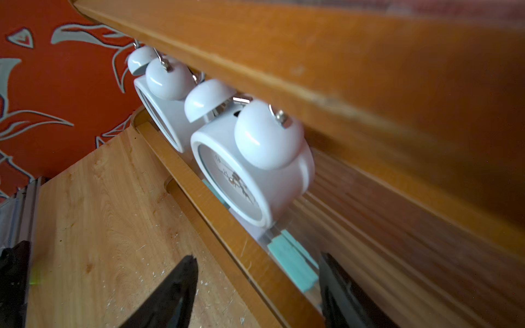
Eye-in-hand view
Give the straight-line distance between the clock near (x=166, y=111) and the tool tip. (in m)
0.140 m
